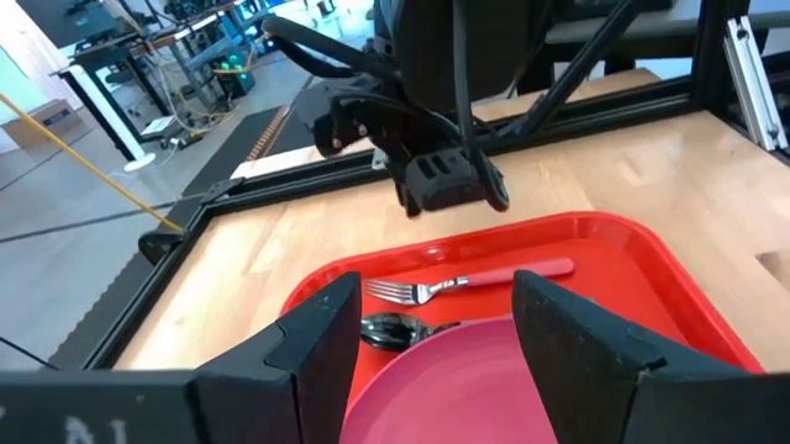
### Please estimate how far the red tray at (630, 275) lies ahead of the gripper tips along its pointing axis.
8.2 inches

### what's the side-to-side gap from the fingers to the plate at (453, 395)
right by 1.2 inches

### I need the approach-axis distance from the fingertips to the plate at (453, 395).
5.3 inches

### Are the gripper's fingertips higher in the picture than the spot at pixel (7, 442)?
yes

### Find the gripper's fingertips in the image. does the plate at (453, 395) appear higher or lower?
lower

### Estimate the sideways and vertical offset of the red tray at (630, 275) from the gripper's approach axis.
right by 7.4 inches / down by 4.0 inches

